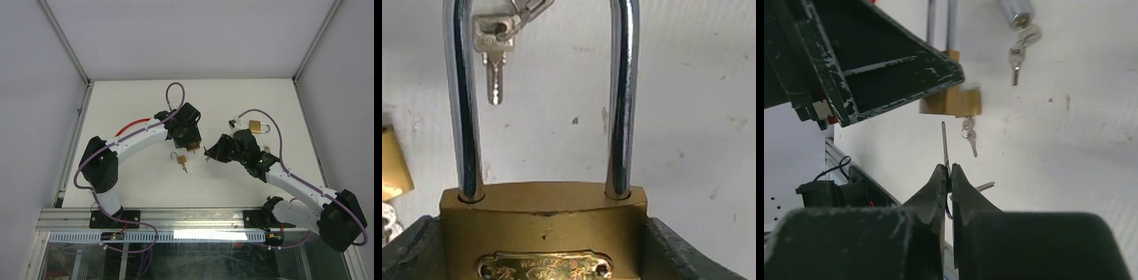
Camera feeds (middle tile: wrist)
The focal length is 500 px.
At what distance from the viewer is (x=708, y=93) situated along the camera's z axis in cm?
27.5

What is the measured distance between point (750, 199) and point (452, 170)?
195mm

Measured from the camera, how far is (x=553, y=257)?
0.135m

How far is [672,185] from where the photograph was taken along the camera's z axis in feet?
0.966

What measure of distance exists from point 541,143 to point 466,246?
119 millimetres

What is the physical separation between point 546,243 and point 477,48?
0.112m

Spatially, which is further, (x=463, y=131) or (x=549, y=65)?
(x=549, y=65)

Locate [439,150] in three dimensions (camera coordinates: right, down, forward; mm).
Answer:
(-61, 5, 232)

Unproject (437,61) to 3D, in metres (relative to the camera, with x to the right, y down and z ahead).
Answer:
(-0.057, -0.034, 0.214)

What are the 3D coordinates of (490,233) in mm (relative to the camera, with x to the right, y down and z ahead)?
(-21, 26, 133)

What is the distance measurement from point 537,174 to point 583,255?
123 millimetres

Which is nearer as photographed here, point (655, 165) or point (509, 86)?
point (509, 86)

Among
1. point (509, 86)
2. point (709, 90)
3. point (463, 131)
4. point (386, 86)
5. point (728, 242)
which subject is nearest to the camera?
point (463, 131)

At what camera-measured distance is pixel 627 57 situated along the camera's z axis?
125 millimetres

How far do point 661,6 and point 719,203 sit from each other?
13.6 cm

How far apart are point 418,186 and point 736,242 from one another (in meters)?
0.217

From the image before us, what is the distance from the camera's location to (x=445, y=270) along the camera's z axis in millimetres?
129

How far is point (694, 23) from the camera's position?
0.253m

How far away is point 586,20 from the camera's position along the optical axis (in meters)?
0.232

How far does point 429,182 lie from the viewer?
0.237 meters

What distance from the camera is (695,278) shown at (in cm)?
9.4

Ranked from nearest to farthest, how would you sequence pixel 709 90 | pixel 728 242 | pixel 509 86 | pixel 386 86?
1. pixel 386 86
2. pixel 509 86
3. pixel 709 90
4. pixel 728 242
